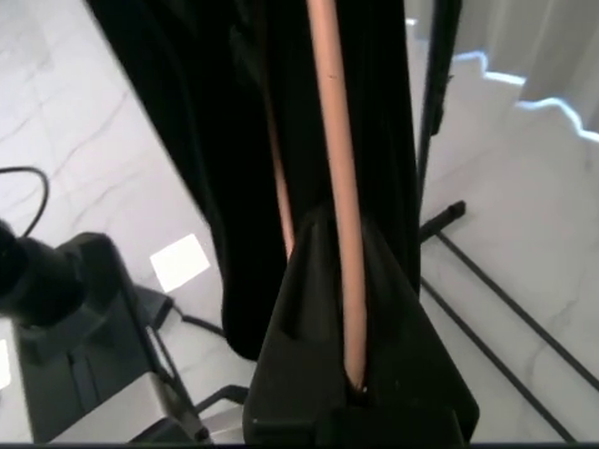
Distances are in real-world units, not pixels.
Checking: how far is the point at 545,334 from the point at 11,262?
Roughly 1.119 meters.
please estimate depth for the point at 39,72
Roughly 2.060 meters.
Give me the depth of the point at 41,391.
Roughly 0.429 meters.
Does the gap between the lens and the point at 545,334 exceed 2 meters? Answer yes or no.
No.
Is the point at 437,260 set back farther from the camera than the point at 58,233? Answer yes or no.
No.
Which one is closer up, the point at 28,38 or the point at 11,262?
The point at 11,262.
